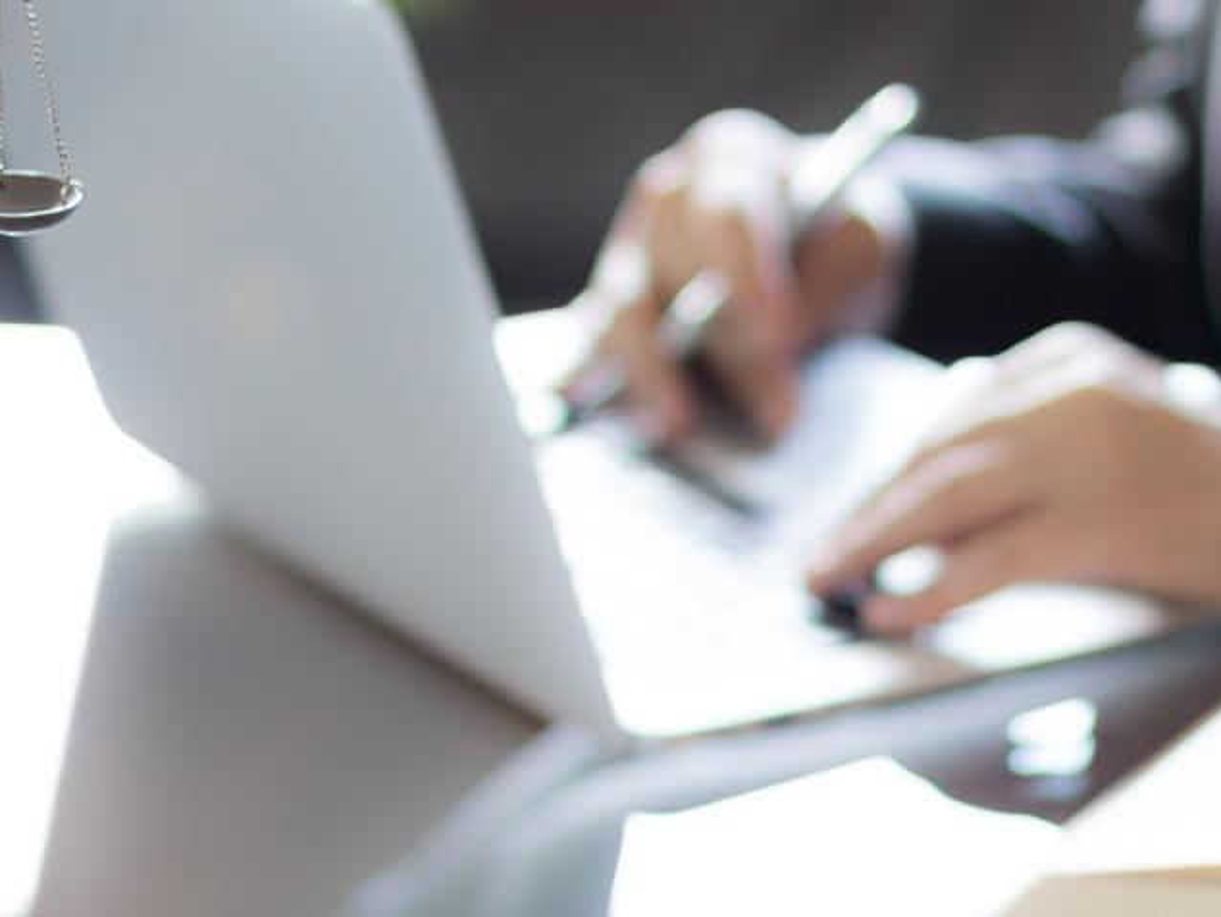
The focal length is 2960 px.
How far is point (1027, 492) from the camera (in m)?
0.566
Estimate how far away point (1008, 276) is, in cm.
82.4
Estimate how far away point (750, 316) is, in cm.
68.3
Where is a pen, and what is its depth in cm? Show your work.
Location: (798, 218)
Endpoints: (561, 428), (911, 89)
Size in pixels = √((911 - 561)² + (428 - 89)²) = 487 px
True size ≈ 13.0 cm
Depth = focal length · true size / size in pixels = 2960 · 13.0 / 487 = 79.0 cm
